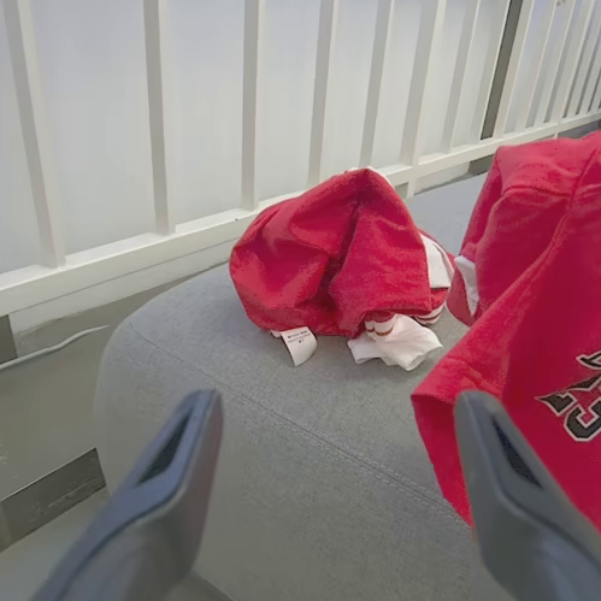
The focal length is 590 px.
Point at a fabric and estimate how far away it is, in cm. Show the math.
Position in the image: (342, 267)
Opposite edges: (233, 280), (429, 238)
Span in pixels = sqrt((429 - 233)**2 + (280 - 238)**2) = 200 px
Actual span ~ 16.7 cm
Depth = focal length * actual span / span in pixels = 590 * 16.7 / 200 = 49.3 cm
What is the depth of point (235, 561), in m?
0.525
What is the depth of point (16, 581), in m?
0.674
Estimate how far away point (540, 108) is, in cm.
205.0
